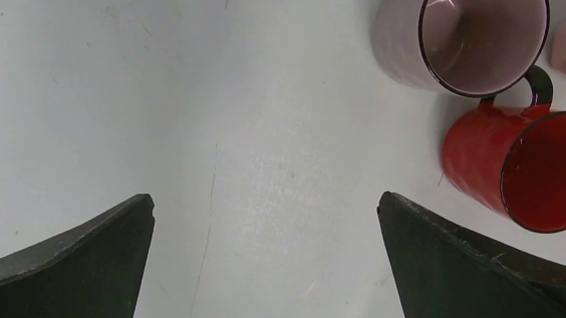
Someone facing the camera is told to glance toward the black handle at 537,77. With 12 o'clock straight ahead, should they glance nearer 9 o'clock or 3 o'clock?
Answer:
9 o'clock
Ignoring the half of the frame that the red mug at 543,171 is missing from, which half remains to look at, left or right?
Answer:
right
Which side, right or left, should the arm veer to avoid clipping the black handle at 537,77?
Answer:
left
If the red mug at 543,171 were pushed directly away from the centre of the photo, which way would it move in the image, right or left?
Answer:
right
